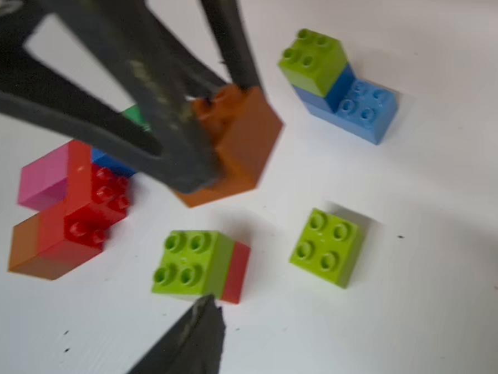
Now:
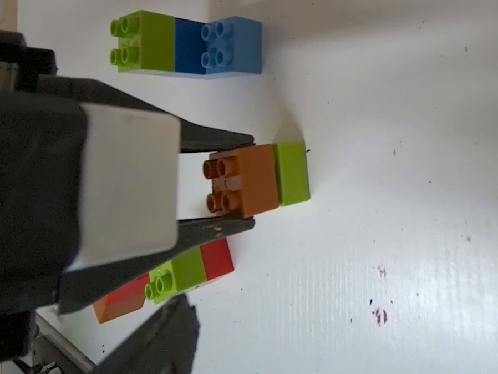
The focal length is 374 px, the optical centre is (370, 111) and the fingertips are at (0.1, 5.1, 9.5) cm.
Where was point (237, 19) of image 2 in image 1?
[394, 96]
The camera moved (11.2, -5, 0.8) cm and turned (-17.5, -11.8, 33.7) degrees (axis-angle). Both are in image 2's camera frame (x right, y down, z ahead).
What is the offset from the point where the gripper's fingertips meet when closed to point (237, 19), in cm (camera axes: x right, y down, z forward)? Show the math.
Same point in image 1: (394, 96)
Lens distortion: small
Corrected for the turn = (394, 96) rotated by (17.5, 11.8, -33.7) degrees = (425, -55)
Disparity in x = 425 − 237 = 188 px
Pixels from centre = 425 − 370 = 55 px
Depth = (focal length × move right − pixels from centre × move ahead) ÷ disparity = (374 × 11.2 − 55 × 0.8) ÷ 188 = (4188.8 − 44) ÷ 188 = 4144.8 ÷ 188 = 22.0 cm
Right of the camera ≈ -7.9 cm
Down from the camera ≈ -5.1 cm
Offset = (right, down, depth) − fingertips = (-7.9, -5.1, 22.0) − (0.1, 5.1, 9.5) = (-8.0, -10.2, 12.5) cm
Would closing now pinch that exact spot? no
